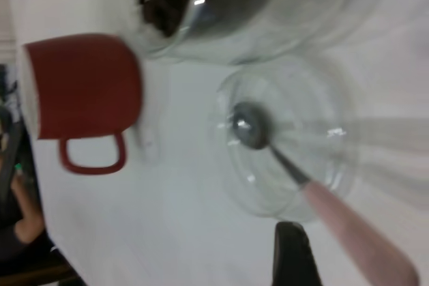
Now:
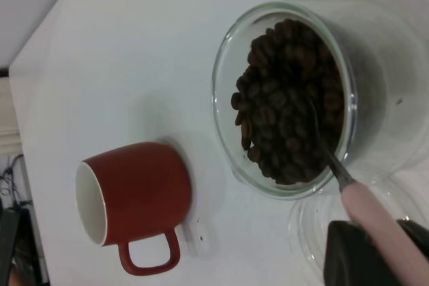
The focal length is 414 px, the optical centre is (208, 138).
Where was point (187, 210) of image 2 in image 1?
[139, 114]
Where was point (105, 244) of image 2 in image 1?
[40, 137]
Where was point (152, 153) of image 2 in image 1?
[100, 46]
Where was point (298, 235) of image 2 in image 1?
[230, 138]
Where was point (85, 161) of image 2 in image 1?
[23, 47]
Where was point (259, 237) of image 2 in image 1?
[197, 141]
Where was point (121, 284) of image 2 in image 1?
[91, 192]
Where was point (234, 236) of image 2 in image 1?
[177, 141]
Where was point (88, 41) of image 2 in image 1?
out of view
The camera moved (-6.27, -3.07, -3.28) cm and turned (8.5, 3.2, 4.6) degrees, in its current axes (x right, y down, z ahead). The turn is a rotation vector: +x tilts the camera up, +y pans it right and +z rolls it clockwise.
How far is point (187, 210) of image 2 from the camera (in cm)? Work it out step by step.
In image 1: (139, 114)
Lens distortion: small
Without the rotation = (139, 114) rotated by (-8.5, -3.2, -4.6) degrees = (115, 182)
Disparity in x = 115 - 187 = -72 px
Pixels from centre = 115 - 208 = -93 px
Depth = (focal length * move right - pixels from centre * move ahead) / disparity = (414 * (-6.27) - (-93) * (-3.28)) / (-72) = (-2595.78 - 305.04) / (-72) = -2900.82 / (-72) = 40.3 cm
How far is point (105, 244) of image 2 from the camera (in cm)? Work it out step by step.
In image 1: (40, 137)
Lens distortion: small
Without the rotation = (40, 137) rotated by (-8.5, -3.2, -4.6) degrees = (13, 215)
Disparity in x = 13 - 105 = -92 px
Pixels from centre = 13 - 208 = -195 px
Depth = (focal length * move right - pixels from centre * move ahead) / disparity = (414 * (-6.27) - (-195) * (-3.28)) / (-92) = (-2595.78 - 639.6) / (-92) = -3235.38 / (-92) = 35.2 cm
